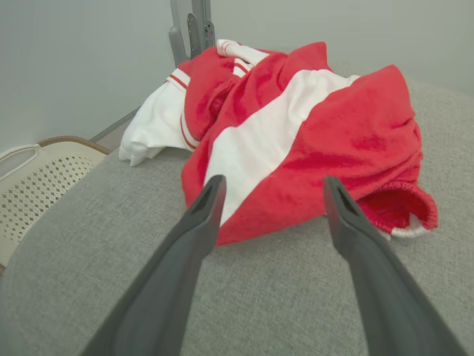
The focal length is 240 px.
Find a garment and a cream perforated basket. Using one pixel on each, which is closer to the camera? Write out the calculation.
Garment: pixel (344, 133), depth ≈ 16.9 cm
Cream perforated basket: pixel (23, 187), depth ≈ 46.9 cm
Compare the depths: 16.9 < 46.9
Answer: garment
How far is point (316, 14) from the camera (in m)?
0.630
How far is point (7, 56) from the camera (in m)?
0.384
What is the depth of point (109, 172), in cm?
21.1
